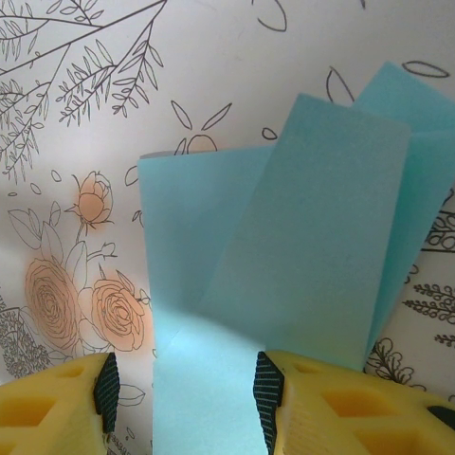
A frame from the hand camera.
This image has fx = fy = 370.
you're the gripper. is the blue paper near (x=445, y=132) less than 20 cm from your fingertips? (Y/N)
Y.
